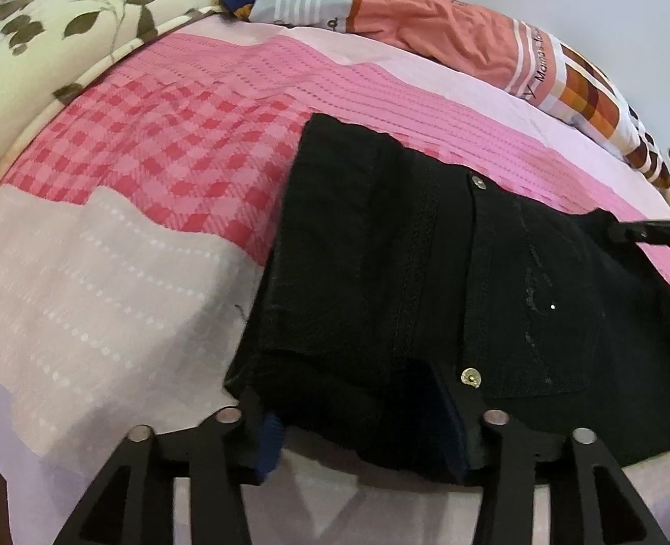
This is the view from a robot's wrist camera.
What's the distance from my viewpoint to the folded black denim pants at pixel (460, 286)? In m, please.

0.135 m

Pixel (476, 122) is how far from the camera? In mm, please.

292 mm

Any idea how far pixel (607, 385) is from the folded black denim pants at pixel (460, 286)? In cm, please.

13.7 cm

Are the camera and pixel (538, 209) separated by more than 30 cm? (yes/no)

no

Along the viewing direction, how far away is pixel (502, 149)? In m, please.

0.273 m

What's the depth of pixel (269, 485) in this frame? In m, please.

0.101 m

